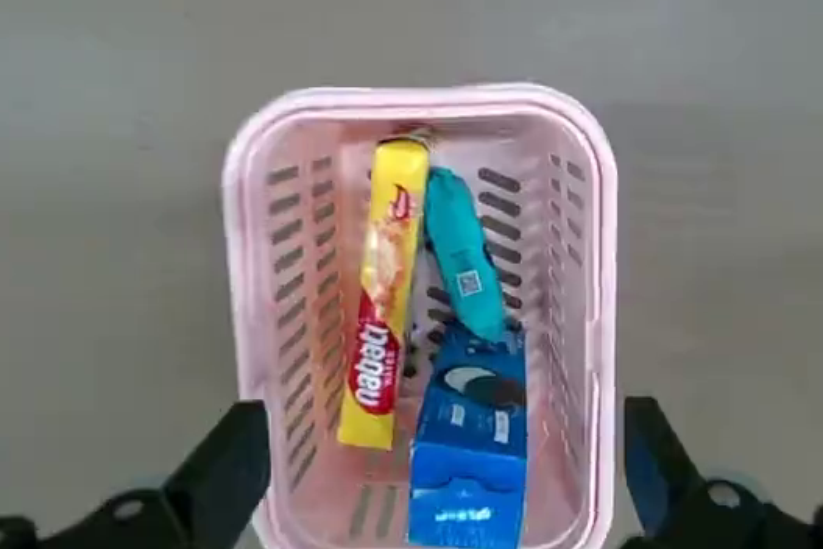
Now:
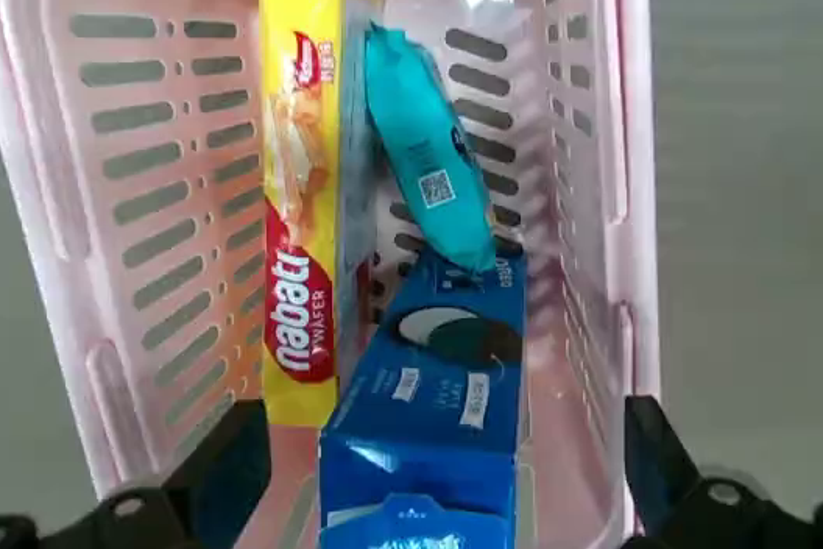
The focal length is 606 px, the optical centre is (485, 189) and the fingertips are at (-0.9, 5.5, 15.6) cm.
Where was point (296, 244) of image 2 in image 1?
[380, 319]
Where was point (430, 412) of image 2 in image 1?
[474, 432]
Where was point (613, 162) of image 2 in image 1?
[593, 285]
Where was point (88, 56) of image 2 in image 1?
[272, 197]
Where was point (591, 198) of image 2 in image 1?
[578, 304]
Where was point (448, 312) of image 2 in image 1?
[475, 370]
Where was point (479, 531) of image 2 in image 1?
[504, 504]
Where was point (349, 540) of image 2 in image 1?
[425, 508]
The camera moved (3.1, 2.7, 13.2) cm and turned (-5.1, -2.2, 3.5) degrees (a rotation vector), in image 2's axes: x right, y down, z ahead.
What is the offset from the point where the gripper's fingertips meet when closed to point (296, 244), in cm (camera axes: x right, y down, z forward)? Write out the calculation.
Match in image 1: (380, 319)
Lens distortion: small
Corrected for the turn = (380, 319) rotated by (5.1, 2.2, -3.5) degrees = (412, 268)
Shift in x = 412 - 296 = 116 px
Pixels from centre = 412 - 485 = -73 px
Depth = (focal length * move right - pixels from centre * move ahead) / shift = (606 * 3.1 - (-73) * 13.2) / 116 = (1878.6 - (-963.6)) / 116 = 2842.2 / 116 = 24.5 cm
Right of the camera = (x - centre x) * depth / focal length = (296 - 485) * 24.5 / 606 = -7.6 cm
Down from the camera = (y - centre y) * depth / focal length = (244 - 189) * 24.5 / 606 = 2.2 cm
Offset = (right, down, depth) - fingertips = (-7.6, 2.2, 24.5) - (-0.9, 5.5, 15.6) = (-6.7, -3.3, 8.9) cm
Between the fingers? no
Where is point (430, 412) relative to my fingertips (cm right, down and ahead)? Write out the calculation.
Match in image 1: (474, 432)
Lens distortion: small
Corrected for the turn = (474, 432) rotated by (5.1, 2.2, -3.5) degrees = (510, 371)
Shift in x = 510 - 430 = 80 px
Pixels from centre = 510 - 485 = 25 px
Depth = (focal length * move right - pixels from centre * move ahead) / shift = (606 * 3.1 - 25 * 13.2) / 80 = (1878.6 - 330) / 80 = 1548.6 / 80 = 19.4 cm
Right of the camera = (x - centre x) * depth / focal length = (430 - 485) * 19.4 / 606 = -1.8 cm
Down from the camera = (y - centre y) * depth / focal length = (412 - 189) * 19.4 / 606 = 7.1 cm
Offset = (right, down, depth) - fingertips = (-1.8, 7.1, 19.4) - (-0.9, 5.5, 15.6) = (-0.9, 1.6, 3.8) cm
Between the fingers? no
